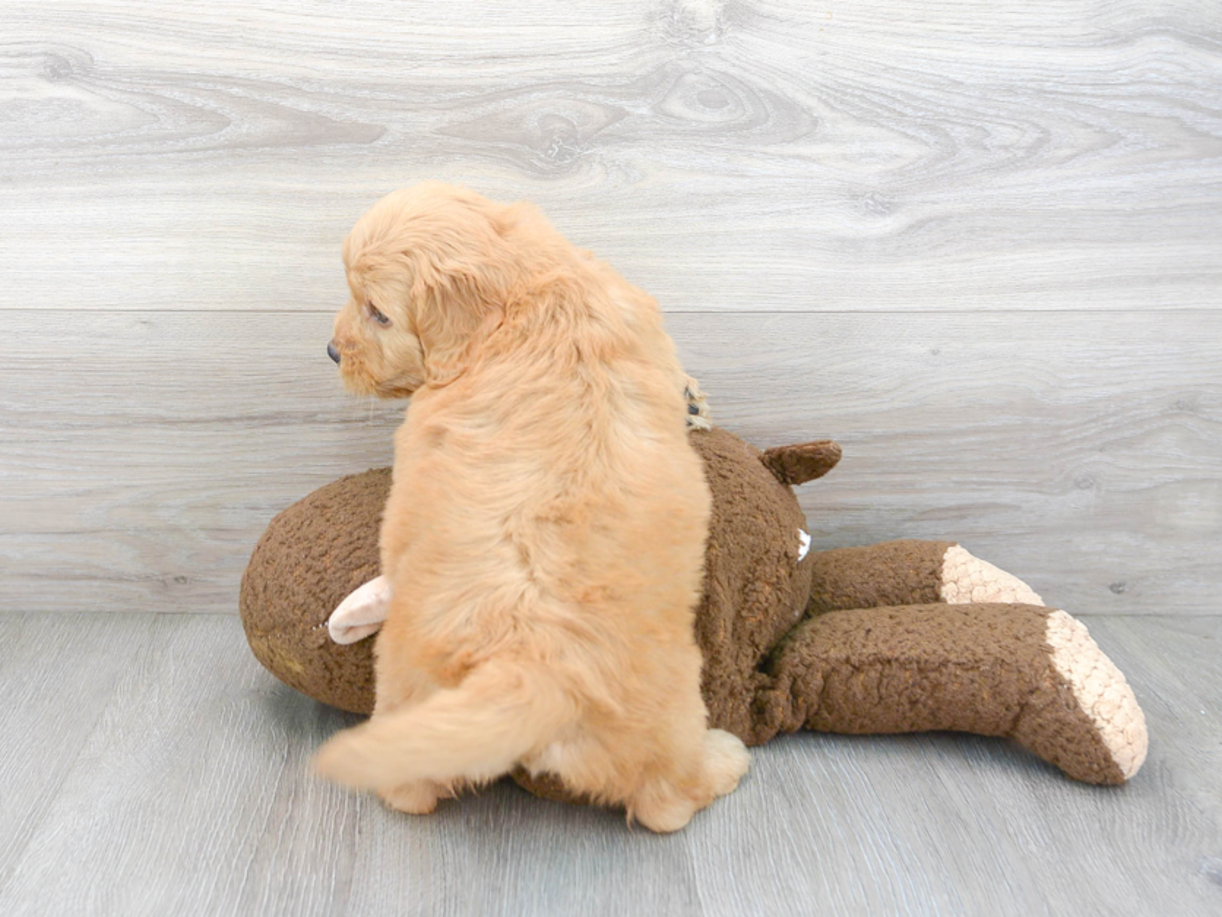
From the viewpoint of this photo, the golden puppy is 59cm away.
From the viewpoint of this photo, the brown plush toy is 72cm away.
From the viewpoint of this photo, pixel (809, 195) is 80cm away.
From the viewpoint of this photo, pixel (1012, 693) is 70cm away.
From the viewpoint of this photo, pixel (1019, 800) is 68cm away.
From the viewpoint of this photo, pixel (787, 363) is 83cm away.
